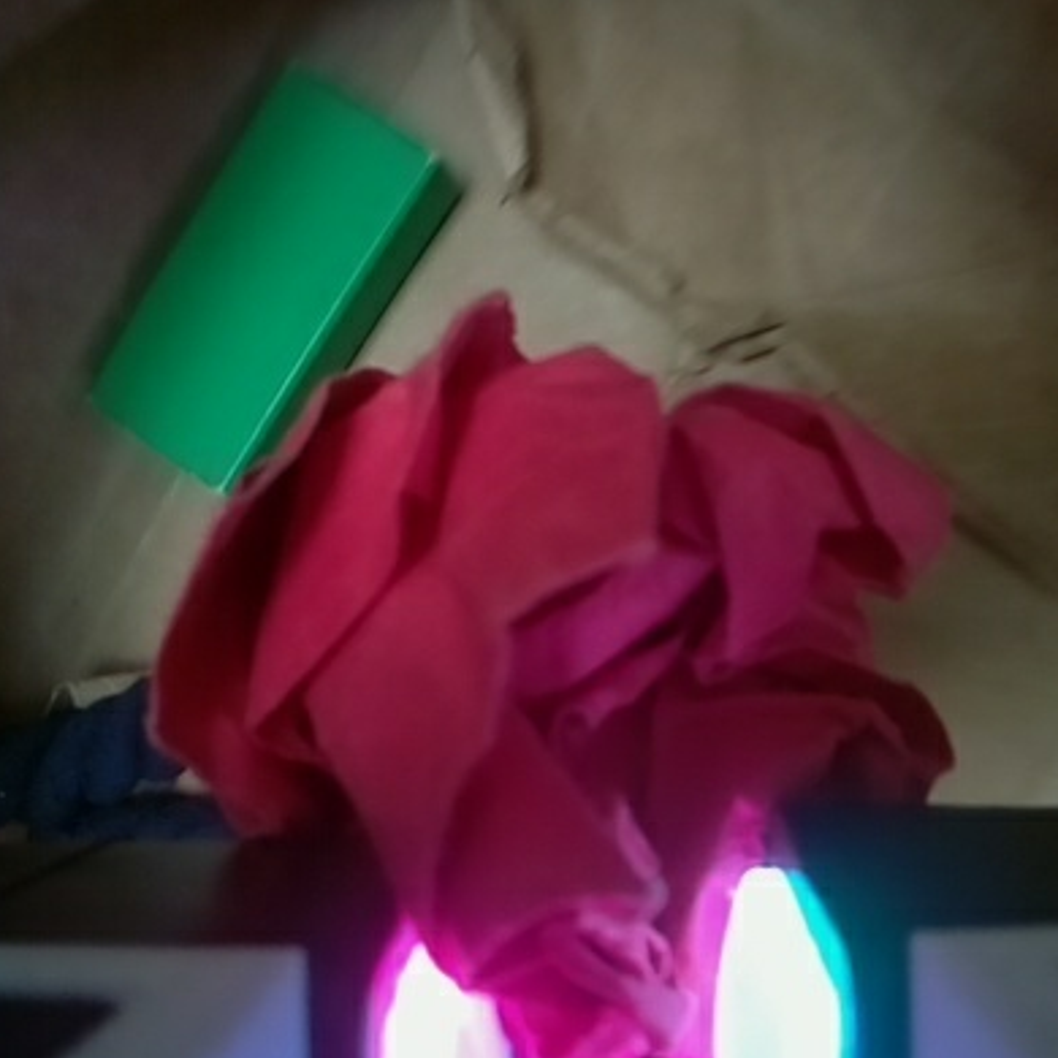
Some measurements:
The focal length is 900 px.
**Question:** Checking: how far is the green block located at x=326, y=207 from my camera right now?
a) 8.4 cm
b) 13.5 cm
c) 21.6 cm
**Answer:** b

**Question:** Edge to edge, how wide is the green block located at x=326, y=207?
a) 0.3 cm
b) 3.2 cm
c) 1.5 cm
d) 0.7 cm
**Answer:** b

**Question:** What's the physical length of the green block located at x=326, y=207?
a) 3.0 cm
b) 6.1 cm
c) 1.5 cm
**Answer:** b

